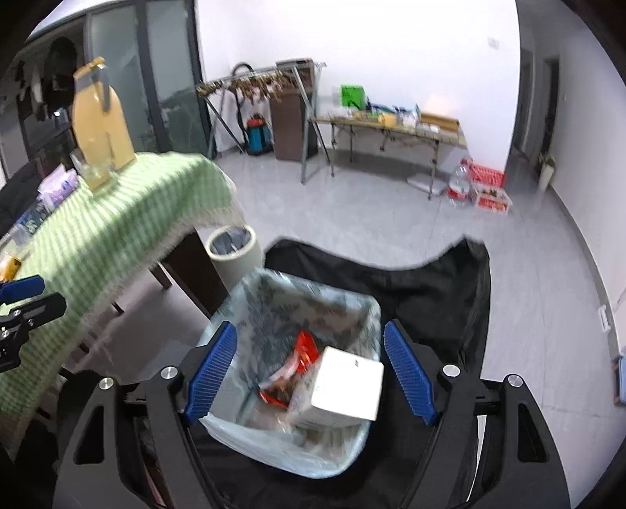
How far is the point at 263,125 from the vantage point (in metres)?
2.303

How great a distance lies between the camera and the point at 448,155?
165.6 centimetres

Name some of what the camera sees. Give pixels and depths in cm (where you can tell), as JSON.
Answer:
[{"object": "red snack wrapper", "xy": [299, 360], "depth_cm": 40.4}, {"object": "small white bin", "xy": [235, 250]}, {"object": "white milk carton", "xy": [346, 388], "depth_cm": 22.6}, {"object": "patterned trash bag", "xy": [344, 309], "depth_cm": 36.9}, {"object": "black chair", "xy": [446, 285], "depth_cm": 35.4}]

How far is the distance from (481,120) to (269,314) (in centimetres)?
204.7

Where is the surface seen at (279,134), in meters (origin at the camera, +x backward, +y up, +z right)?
(-2.052, 1.188, -0.295)

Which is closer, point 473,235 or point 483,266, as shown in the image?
point 483,266

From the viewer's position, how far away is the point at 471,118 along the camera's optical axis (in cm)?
134.3

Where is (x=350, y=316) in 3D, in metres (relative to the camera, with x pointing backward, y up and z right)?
(-0.378, -0.092, 0.064)

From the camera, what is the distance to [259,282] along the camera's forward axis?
379 mm

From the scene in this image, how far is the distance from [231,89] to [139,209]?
2592mm

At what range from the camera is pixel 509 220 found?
1370mm

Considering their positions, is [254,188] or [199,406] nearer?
[199,406]

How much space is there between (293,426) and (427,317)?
0.949 feet

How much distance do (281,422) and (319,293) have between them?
23.2cm

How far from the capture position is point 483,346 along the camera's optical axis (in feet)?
0.729

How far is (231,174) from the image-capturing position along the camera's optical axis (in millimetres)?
2145

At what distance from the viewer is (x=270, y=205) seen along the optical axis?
64.27 inches

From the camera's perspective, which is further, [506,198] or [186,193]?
[506,198]
